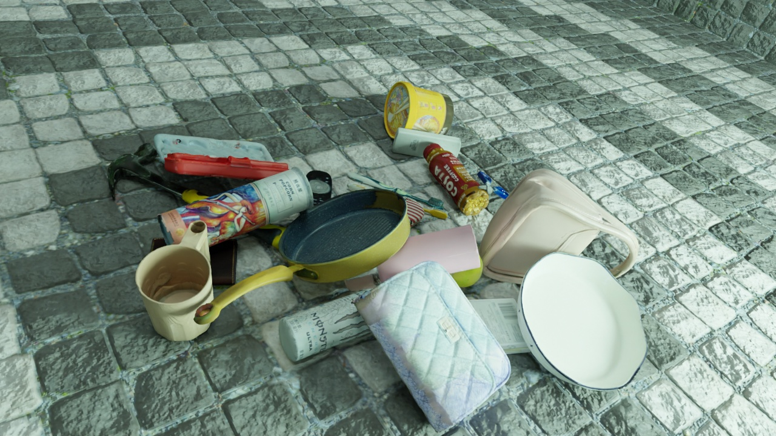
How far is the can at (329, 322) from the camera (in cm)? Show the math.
Opposite edges: (278, 324), (368, 292)
Real size ≈ 12.8 cm
Size in pixels = √((368 − 278)² + (324 − 292)²) = 96 px
Focal length ≈ 560 px
Distance = focal length × real size / size in pixels = 560 × 12.8 / 96 = 74.7 cm
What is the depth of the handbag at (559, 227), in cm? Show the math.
Opposite edges: (480, 244), (639, 244)
Real size ≈ 25.1 cm
Size in pixels = 639 − 480 = 159 px
Distance = focal length × real size / size in pixels = 560 × 25.1 / 159 = 88.4 cm
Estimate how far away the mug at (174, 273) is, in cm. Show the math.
Opposite edges: (189, 225), (199, 335)
Real size ≈ 14.0 cm
Size in pixels = √((199 − 189)² + (335 − 225)²) = 110 px
Distance = focal length × real size / size in pixels = 560 × 14.0 / 110 = 71.3 cm
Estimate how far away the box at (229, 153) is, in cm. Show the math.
Opposite edges: (157, 153), (287, 164)
Real size ≈ 22.1 cm
Size in pixels = √((287 − 157)² + (164 − 153)²) = 130 px
Distance = focal length × real size / size in pixels = 560 × 22.1 / 130 = 95.2 cm
